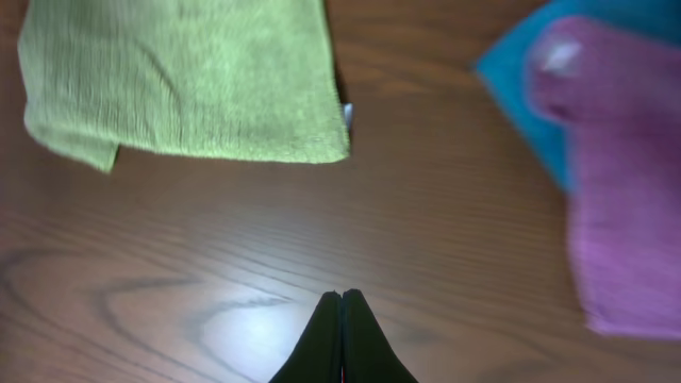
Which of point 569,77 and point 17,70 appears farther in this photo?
point 17,70

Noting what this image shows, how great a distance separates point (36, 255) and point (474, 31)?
1.411ft

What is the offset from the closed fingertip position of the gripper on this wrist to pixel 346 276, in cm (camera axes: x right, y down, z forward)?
(0.7, 3.2, 17.4)

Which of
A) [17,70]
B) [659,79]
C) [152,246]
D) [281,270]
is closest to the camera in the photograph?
[659,79]

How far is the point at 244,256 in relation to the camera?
0.284 m

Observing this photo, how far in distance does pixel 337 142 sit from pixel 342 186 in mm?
35

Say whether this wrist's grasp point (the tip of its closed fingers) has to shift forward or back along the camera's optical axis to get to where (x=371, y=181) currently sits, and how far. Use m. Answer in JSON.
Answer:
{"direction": "forward", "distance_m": 0.173}

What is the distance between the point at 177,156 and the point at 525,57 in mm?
283

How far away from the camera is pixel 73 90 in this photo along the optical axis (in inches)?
12.45

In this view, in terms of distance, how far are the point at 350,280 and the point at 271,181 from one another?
10.1 centimetres

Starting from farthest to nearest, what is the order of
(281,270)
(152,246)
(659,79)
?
1. (152,246)
2. (281,270)
3. (659,79)

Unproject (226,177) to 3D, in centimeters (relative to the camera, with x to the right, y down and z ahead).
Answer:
(-9.3, -1.1, 28.9)

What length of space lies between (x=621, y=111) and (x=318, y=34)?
215 mm

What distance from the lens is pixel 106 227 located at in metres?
0.309

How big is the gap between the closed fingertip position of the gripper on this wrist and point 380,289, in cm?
17.7

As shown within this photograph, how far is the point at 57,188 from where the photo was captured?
1.048 ft

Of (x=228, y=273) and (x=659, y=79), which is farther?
(x=228, y=273)

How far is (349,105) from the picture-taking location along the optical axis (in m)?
0.273

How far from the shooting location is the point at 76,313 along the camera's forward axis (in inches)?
12.24

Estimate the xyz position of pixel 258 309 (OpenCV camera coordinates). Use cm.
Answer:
(-6.4, 9.7, 28.0)

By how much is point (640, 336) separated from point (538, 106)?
0.555 ft

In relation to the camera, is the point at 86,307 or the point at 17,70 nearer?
the point at 86,307

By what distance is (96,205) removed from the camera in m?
0.311

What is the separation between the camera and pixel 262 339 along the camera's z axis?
278 millimetres

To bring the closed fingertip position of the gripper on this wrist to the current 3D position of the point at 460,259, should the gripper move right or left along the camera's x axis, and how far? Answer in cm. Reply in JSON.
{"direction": "right", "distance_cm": 9.1}

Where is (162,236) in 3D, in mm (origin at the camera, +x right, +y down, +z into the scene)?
(-152, 41, 298)

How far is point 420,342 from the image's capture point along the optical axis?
256mm
